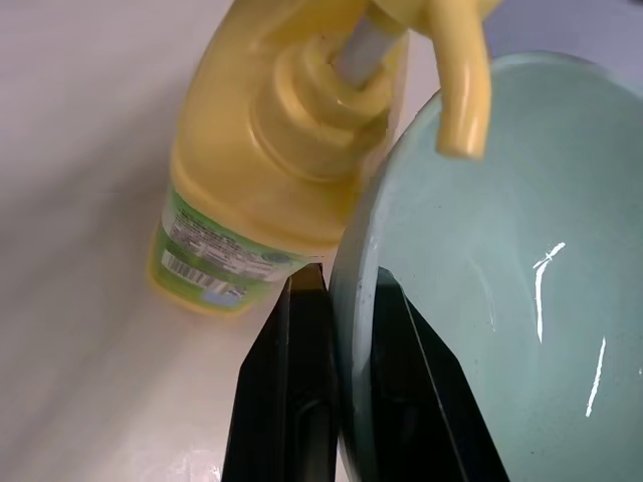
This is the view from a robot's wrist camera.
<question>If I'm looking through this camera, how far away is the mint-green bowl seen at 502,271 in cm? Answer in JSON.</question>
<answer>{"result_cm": 13.9}</answer>
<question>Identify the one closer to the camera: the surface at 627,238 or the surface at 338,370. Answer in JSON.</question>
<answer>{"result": "surface at 338,370"}</answer>
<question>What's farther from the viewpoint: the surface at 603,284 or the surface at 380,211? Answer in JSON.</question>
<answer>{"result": "surface at 603,284"}</answer>
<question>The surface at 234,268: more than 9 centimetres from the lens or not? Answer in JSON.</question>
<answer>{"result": true}</answer>
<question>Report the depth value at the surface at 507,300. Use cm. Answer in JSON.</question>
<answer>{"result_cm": 14.1}</answer>
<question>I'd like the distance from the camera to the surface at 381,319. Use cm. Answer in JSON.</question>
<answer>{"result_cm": 6.9}</answer>
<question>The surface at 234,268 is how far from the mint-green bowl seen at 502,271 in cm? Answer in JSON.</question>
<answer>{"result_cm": 9.6}</answer>
